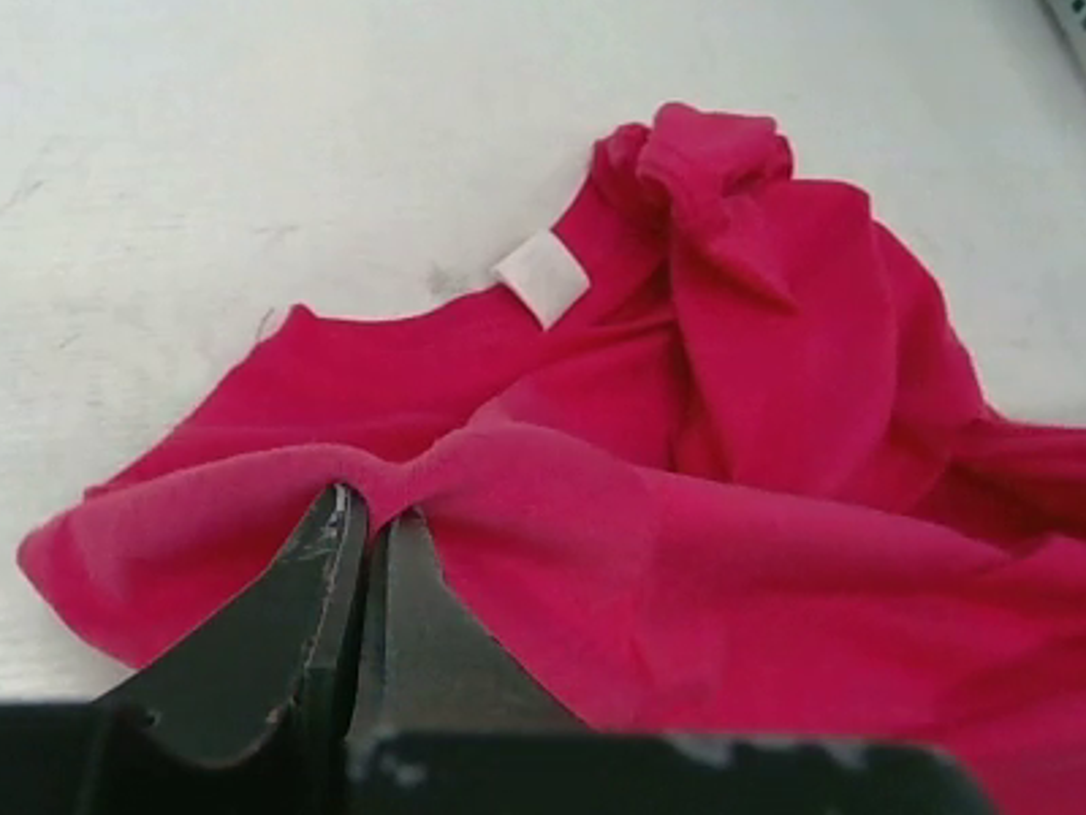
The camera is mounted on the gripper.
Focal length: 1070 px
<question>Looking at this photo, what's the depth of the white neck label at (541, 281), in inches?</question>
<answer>14.9 in or so.</answer>
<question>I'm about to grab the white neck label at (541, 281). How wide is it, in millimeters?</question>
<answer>28 mm, roughly.</answer>
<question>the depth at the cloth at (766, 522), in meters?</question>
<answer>I'd say 0.320 m.</answer>
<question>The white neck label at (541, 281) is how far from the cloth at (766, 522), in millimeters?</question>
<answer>Best guess: 115 mm.</answer>
